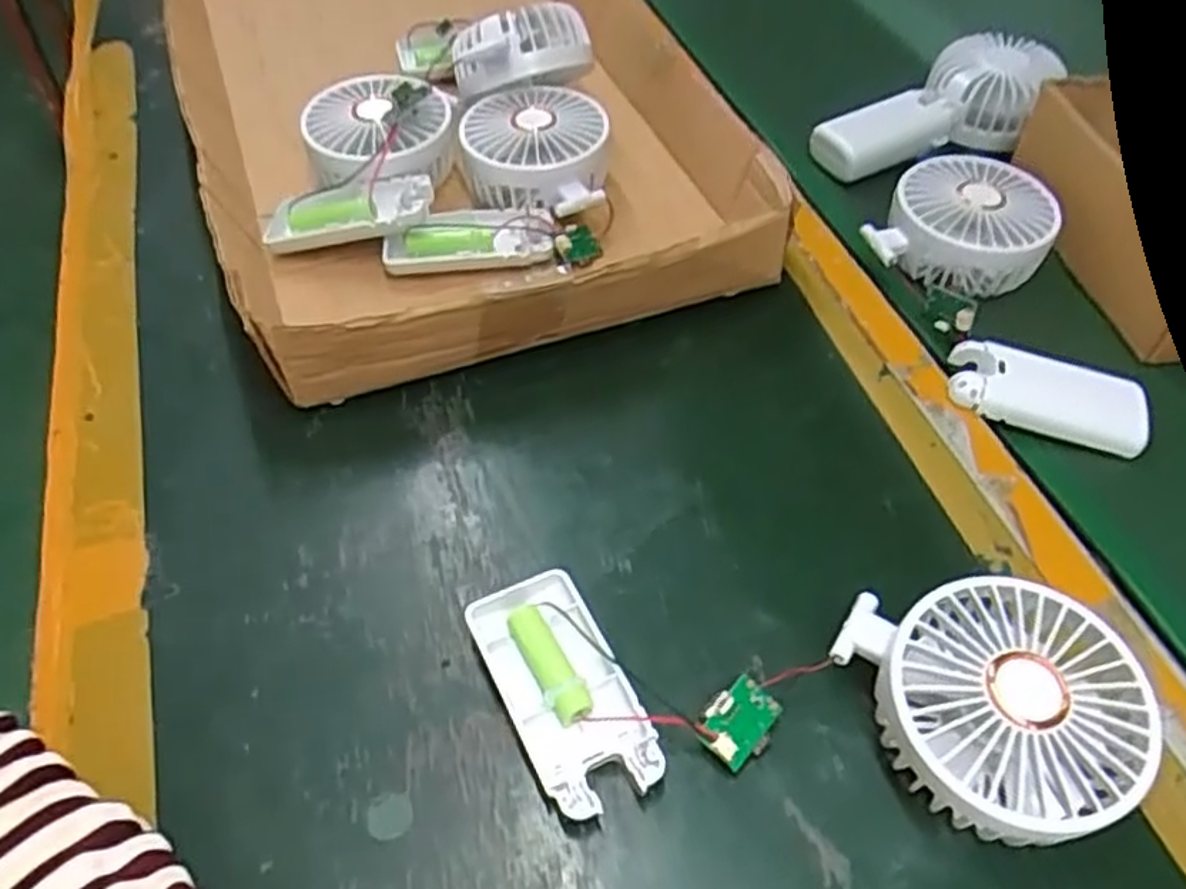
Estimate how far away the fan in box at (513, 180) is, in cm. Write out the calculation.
Edges: (382, 244), (601, 244)
Actual size ≈ 12.6 cm
Size in pixels = 601 - 382 = 219 px
Focal length ≈ 880 px
Depth = focal length · actual size / size in pixels = 880 · 12.6 / 219 = 50.6 cm
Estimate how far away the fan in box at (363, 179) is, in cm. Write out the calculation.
Edges: (266, 247), (453, 100)
Actual size ≈ 13.7 cm
Size in pixels = √((453 - 266)² + (247 - 100)²) = 238 px
Depth = focal length · actual size / size in pixels = 880 · 13.7 / 238 = 50.7 cm
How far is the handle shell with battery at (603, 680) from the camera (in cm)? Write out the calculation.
Edges: (498, 590), (602, 815)
Actual size ≈ 9.5 cm
Size in pixels = √((602 - 498)² + (815 - 590)²) = 248 px
Depth = focal length · actual size / size in pixels = 880 · 9.5 / 248 = 33.7 cm
